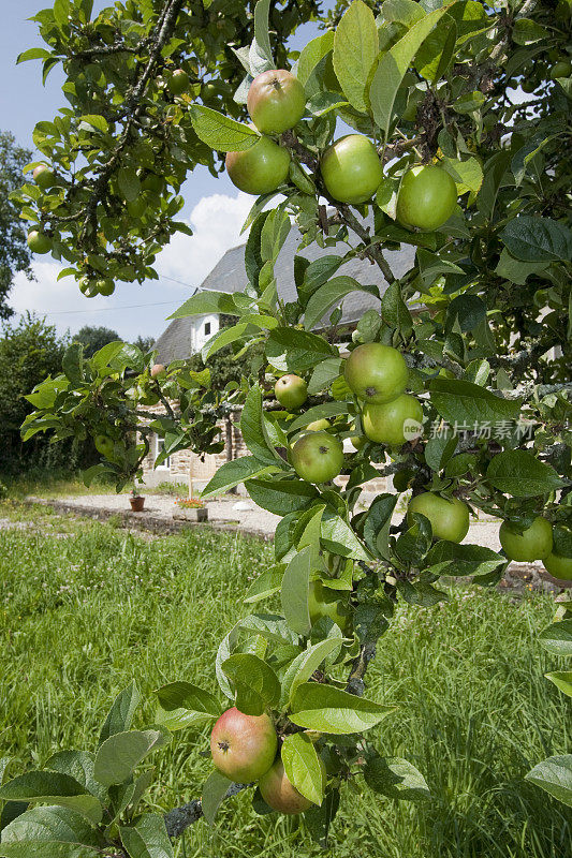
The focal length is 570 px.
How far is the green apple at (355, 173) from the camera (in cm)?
67.3
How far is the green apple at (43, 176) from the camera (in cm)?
233.2
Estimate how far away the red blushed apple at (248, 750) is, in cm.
64.8
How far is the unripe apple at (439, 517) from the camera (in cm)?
85.9
